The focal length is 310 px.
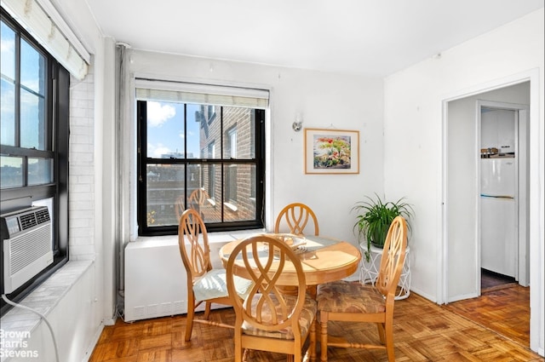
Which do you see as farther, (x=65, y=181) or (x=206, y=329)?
(x=206, y=329)

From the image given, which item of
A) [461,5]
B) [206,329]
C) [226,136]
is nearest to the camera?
[461,5]

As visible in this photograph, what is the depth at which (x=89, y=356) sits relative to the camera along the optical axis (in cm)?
220

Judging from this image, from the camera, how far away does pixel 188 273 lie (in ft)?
7.91

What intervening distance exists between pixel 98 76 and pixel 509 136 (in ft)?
14.7

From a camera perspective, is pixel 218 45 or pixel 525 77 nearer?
pixel 525 77

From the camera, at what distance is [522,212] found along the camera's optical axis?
3.64 metres

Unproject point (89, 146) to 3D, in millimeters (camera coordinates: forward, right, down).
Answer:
(2318, -1380, -264)

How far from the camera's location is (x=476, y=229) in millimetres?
3285

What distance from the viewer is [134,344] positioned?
7.81 ft

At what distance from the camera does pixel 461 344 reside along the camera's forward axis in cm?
239

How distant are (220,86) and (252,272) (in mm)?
2183

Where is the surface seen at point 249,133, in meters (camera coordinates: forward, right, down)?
(3.54, -0.27, -0.55)

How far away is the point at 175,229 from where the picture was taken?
3262 millimetres

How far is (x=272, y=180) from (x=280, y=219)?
449mm

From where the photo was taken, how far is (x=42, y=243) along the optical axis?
1.74 m

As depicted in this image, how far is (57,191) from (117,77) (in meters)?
1.24

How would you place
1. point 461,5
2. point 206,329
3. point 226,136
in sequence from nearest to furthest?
point 461,5
point 206,329
point 226,136

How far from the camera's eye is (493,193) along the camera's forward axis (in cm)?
386

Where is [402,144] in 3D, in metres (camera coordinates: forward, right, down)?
(3.58, 1.52, -0.43)

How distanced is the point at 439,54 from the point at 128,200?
3.39 m

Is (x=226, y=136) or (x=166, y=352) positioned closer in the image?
(x=166, y=352)

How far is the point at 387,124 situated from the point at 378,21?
63.6 inches
